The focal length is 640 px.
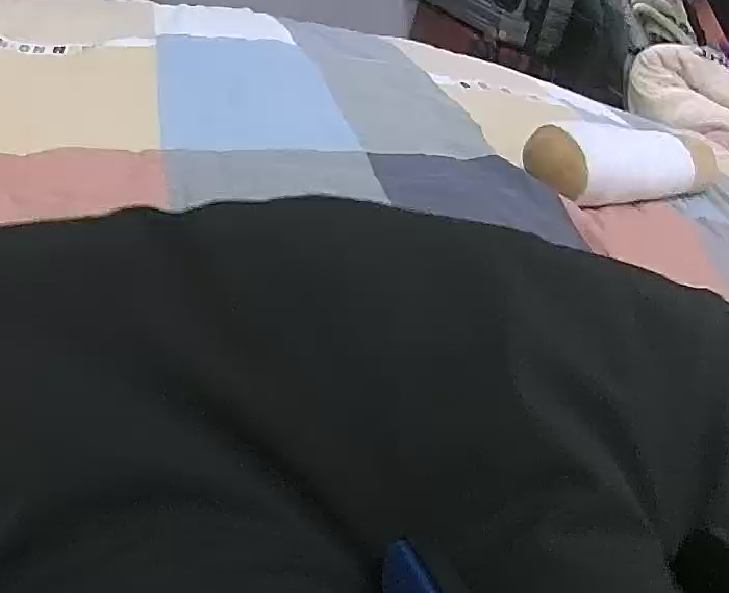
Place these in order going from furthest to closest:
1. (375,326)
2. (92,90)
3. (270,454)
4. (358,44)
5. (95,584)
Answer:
(358,44) > (92,90) > (375,326) > (270,454) > (95,584)

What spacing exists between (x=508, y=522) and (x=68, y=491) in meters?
0.093

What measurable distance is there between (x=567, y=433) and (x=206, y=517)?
84mm

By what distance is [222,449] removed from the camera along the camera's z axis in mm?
130

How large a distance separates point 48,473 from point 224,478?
0.122 ft

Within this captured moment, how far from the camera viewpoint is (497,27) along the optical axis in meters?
1.806

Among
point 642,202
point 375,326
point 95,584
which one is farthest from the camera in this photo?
point 642,202

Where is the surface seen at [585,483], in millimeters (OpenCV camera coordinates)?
(52, 39, 135)

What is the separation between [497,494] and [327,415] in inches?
1.64

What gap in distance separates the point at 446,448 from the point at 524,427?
0.020 m

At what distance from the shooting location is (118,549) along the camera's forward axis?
0.356ft

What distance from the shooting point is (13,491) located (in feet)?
0.370

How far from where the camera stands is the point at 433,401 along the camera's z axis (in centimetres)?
14.4

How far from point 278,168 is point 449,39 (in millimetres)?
1804

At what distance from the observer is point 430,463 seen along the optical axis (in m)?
0.136

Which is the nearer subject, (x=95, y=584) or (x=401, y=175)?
(x=95, y=584)

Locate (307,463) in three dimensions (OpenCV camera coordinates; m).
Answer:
(-0.011, 0.035, 0.132)

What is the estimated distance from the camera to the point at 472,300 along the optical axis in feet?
0.535

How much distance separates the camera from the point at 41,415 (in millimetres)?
126

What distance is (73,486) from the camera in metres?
0.116

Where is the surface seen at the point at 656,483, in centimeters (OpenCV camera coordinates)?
(7.8, 4.3, 14.9)

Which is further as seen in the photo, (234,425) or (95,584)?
(234,425)

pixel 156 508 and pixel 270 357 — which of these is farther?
pixel 270 357
